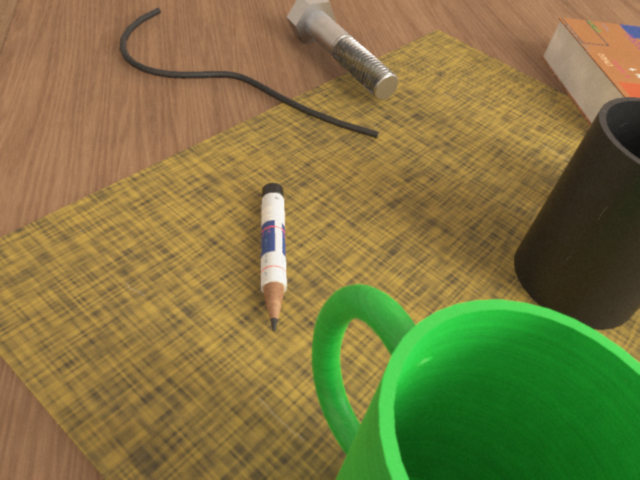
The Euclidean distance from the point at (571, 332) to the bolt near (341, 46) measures 0.31 m.
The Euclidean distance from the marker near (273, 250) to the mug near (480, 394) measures 0.13 m.
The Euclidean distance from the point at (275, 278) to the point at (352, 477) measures 0.13 m.
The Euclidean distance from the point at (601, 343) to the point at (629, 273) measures 0.14 m.
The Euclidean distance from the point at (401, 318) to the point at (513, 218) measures 0.21 m.
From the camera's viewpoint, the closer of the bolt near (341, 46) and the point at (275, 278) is the point at (275, 278).
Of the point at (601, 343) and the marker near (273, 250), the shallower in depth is the point at (601, 343).
